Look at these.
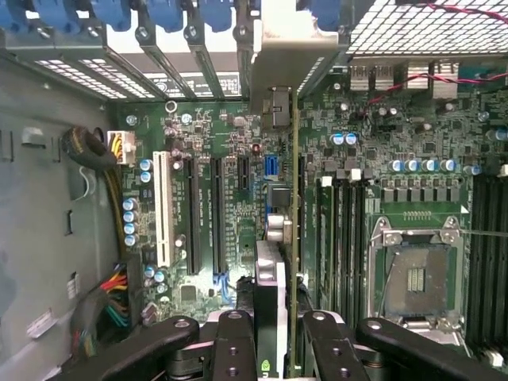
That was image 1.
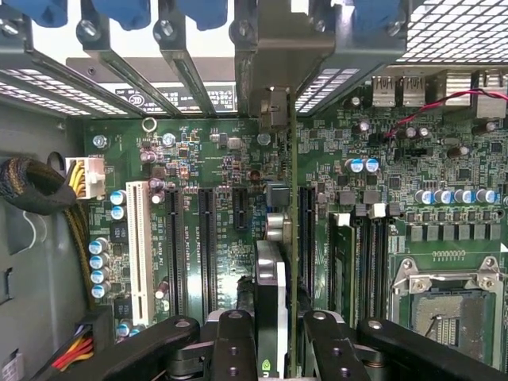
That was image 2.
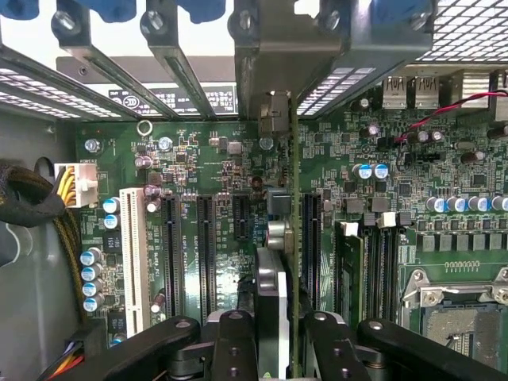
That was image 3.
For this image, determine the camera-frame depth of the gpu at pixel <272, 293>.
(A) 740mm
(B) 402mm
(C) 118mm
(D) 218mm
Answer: C
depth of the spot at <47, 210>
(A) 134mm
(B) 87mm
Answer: A
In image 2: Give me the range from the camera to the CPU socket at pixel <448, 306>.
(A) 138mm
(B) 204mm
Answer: B
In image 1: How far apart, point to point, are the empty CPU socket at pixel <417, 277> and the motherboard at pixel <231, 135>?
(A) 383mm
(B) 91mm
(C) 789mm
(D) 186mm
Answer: D
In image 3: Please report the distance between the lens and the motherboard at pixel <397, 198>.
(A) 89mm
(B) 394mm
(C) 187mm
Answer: C
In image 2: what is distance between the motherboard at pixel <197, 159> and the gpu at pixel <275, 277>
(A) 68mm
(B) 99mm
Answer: B
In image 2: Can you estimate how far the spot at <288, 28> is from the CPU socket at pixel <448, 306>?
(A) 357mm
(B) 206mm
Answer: B
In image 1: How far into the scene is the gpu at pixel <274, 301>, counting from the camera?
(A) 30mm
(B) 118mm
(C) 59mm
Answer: B
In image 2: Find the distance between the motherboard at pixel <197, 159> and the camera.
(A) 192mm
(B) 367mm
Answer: A
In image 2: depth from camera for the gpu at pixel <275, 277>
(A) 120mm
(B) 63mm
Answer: A
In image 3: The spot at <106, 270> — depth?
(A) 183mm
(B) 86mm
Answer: A
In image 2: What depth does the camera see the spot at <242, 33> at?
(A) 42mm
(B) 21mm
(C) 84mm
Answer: C
